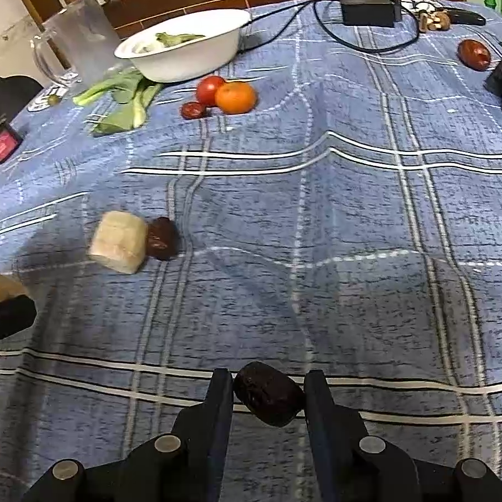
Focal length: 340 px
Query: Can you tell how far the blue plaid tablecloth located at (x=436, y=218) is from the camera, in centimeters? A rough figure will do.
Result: 17 centimeters.
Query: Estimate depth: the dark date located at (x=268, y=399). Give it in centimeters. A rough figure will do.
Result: 11 centimeters.
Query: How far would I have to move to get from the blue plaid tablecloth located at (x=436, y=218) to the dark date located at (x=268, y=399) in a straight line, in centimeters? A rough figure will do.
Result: 13 centimeters.
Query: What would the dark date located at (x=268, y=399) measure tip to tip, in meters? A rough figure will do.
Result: 0.03 meters.
